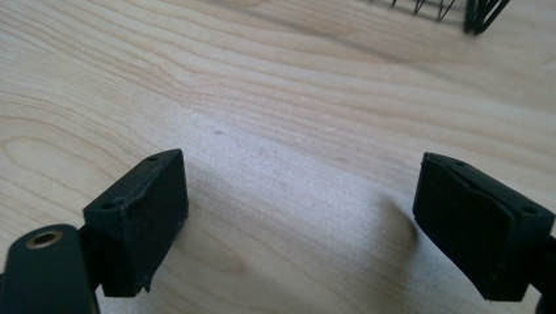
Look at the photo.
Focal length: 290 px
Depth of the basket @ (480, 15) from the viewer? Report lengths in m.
~0.147 meters.

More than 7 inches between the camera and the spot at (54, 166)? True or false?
False.

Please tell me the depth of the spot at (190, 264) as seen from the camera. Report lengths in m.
~0.094 meters.

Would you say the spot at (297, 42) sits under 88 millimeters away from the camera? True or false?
False.

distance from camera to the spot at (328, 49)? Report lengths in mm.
~143 millimeters.

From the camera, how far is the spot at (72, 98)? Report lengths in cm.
~12.2 centimeters.

